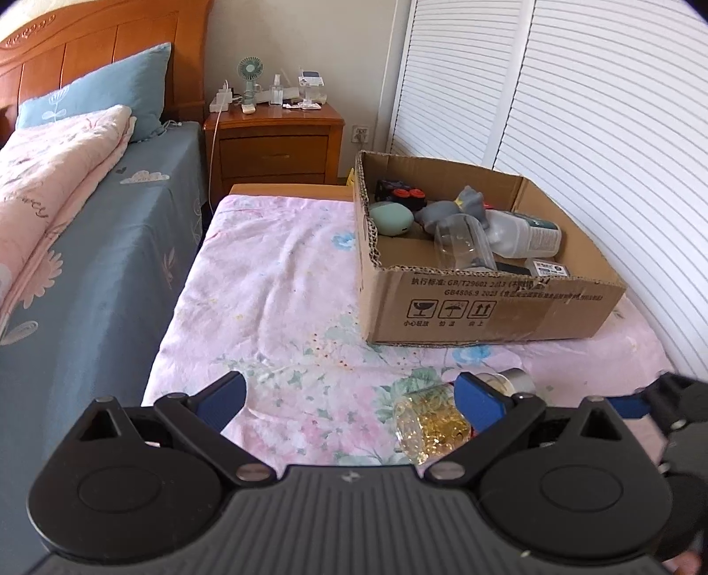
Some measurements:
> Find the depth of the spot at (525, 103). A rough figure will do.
The spot at (525, 103) sits about 24 in away.
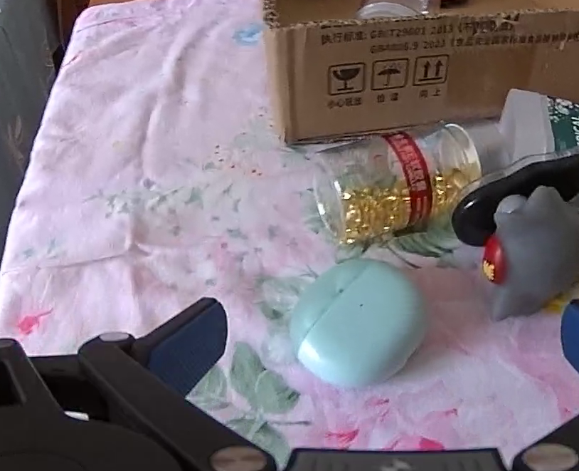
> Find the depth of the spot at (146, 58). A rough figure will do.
The spot at (146, 58) sits about 15 in away.
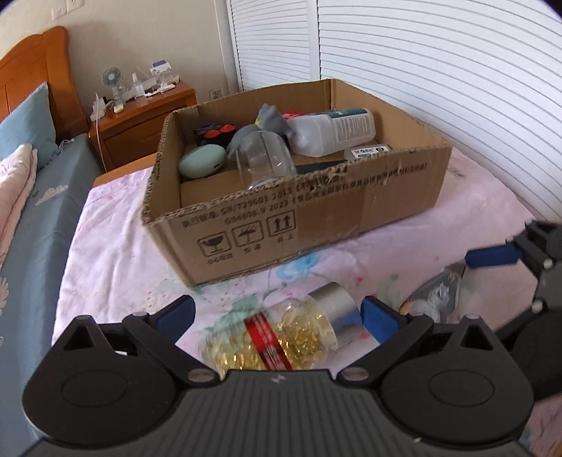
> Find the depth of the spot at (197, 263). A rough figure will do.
The spot at (197, 263) sits about 7 in away.
